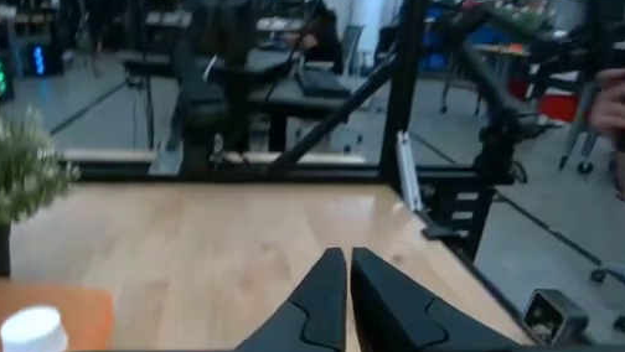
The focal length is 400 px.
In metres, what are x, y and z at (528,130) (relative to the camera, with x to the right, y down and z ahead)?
(0.428, -0.089, 0.800)

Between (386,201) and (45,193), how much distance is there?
51.4 cm

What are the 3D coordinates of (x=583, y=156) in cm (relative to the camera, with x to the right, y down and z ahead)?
(255.8, -18.0, 380.7)

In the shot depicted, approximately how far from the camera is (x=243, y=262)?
500 millimetres

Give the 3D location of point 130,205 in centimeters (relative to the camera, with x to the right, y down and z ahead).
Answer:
(-28.0, 4.5, 61.2)

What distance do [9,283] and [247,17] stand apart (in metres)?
0.344

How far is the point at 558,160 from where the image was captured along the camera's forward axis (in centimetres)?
382.7

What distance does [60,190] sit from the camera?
388 mm

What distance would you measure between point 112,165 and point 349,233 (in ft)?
1.447

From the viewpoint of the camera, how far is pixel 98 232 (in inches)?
20.92

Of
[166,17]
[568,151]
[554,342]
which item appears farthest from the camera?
[568,151]

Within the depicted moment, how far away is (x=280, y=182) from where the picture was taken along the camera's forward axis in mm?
748

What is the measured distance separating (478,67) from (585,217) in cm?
242.9

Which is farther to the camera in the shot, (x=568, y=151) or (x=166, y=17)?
(x=568, y=151)

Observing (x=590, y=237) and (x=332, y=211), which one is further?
(x=590, y=237)

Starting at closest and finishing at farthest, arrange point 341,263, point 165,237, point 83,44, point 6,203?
point 341,263
point 6,203
point 165,237
point 83,44

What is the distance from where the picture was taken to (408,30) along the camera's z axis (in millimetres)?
690

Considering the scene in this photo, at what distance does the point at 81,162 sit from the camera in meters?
0.709

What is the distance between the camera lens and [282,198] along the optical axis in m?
0.686

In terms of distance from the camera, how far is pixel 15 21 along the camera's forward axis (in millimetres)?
4232

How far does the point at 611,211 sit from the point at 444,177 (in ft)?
8.873

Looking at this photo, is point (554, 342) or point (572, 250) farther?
point (572, 250)

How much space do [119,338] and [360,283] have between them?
1.174 ft
